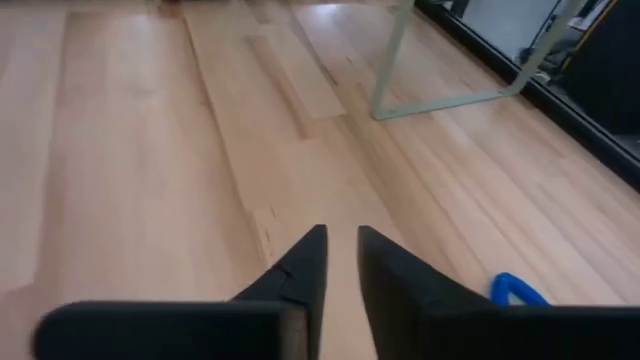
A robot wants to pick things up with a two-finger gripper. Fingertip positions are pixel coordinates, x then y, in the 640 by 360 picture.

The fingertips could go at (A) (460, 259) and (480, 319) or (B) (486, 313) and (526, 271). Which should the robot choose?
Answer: B

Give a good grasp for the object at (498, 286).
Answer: [[503, 263], [520, 317]]

